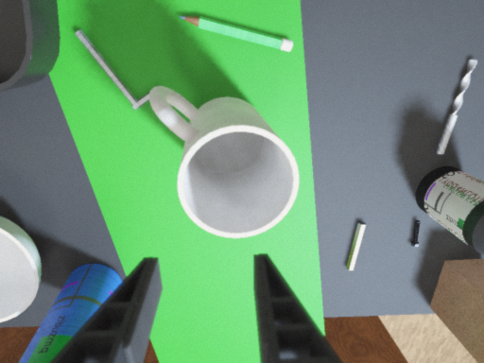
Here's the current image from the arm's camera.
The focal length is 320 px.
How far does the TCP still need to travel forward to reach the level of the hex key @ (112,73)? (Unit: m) 0.179
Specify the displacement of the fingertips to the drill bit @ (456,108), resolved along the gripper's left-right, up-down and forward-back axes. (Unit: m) right by 0.218; up by 0.016; forward by 0.202
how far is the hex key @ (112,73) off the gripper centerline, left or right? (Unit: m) left by 0.085
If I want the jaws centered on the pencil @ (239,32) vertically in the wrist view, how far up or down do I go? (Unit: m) up by 0.079
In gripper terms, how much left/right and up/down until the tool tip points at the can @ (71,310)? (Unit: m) left by 0.125; down by 0.130
